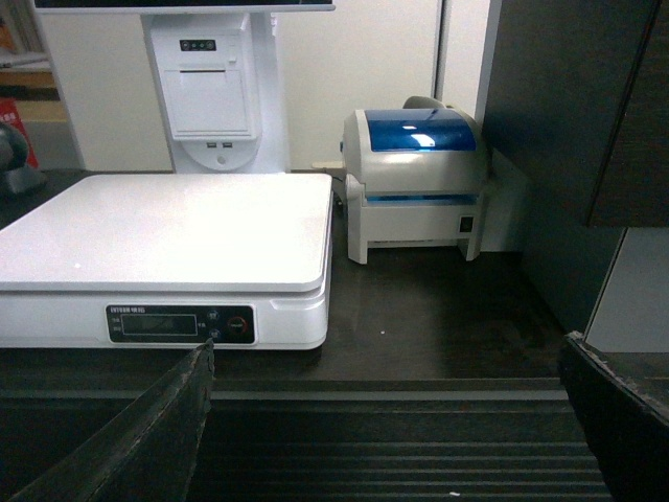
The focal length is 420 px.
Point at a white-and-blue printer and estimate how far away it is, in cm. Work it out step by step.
Pixel: (414, 161)
Edges: (346, 186), (485, 182)
Apparent span = sqrt((485 - 346)^2 + (186 - 182)^2) = 139 px
Actual span ≈ 16.5 cm
Depth = focal length * actual span / apparent span = 420 * 16.5 / 139 = 49.9 cm
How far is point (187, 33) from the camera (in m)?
0.546
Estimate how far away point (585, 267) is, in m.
0.391
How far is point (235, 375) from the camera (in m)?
0.383
